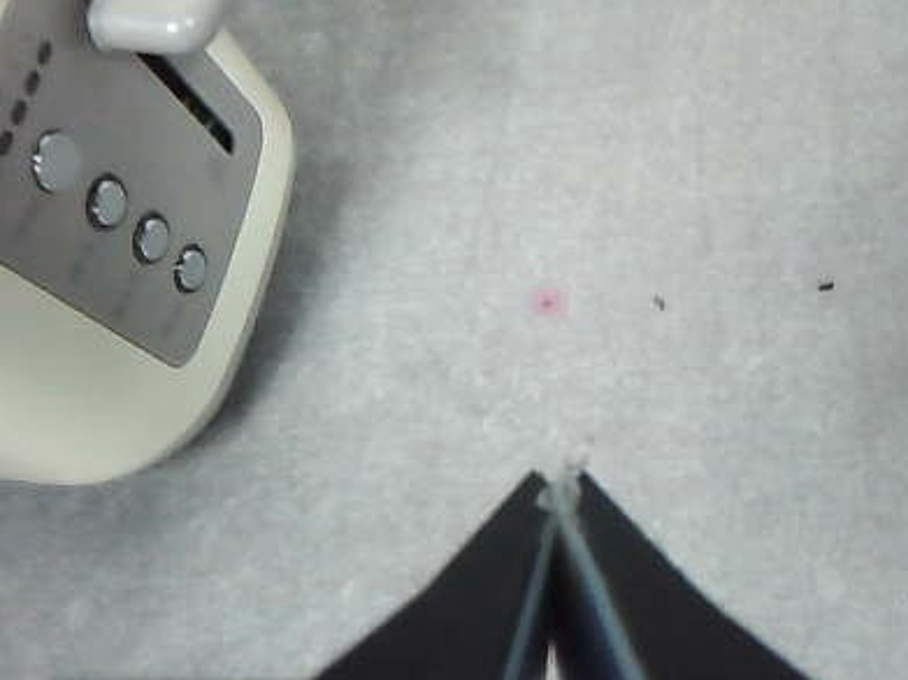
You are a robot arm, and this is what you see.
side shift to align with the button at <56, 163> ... left: 11.6 cm
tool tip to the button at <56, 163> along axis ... 11.4 cm
